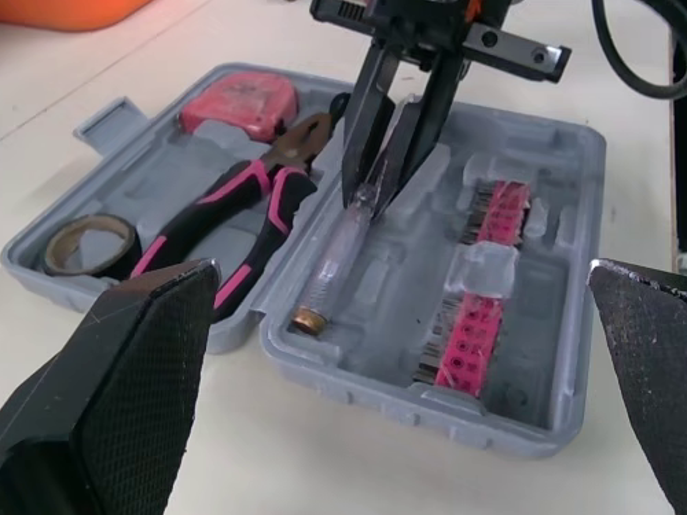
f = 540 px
Give me the depth of the pink bit strip at (477,306). In centimetres, please.
approximately 21.5 cm
which one closer to camera, the pliers at (280,205) or the tape measure at (239,107)?
the pliers
What distance is there between the tape measure at (239,107) and the pink bit strip at (477,306), in centimetres?
approximately 18.9 cm
